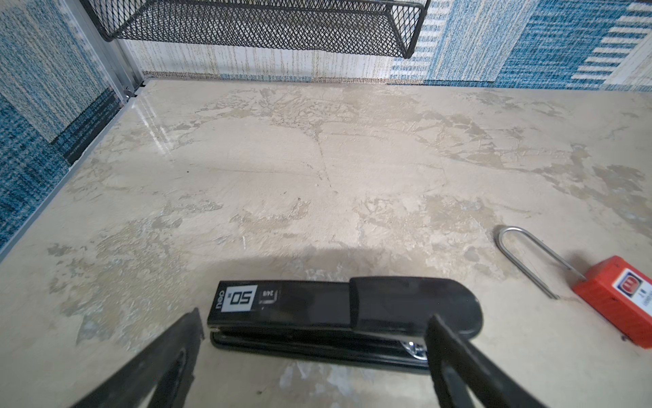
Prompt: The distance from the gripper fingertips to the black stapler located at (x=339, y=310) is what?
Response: ~29 mm

